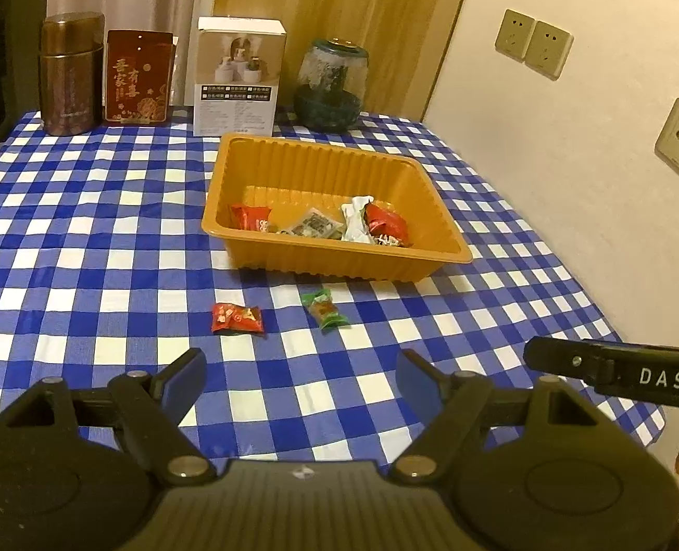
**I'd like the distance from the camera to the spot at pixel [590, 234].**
Approximately 510 mm.

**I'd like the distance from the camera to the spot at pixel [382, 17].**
Approximately 641 mm.

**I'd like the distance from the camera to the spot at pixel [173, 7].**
Approximately 1080 mm.

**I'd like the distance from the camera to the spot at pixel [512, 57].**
Approximately 584 mm.

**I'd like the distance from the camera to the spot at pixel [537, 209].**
Approximately 604 mm.

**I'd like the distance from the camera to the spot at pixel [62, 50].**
Approximately 387 mm.

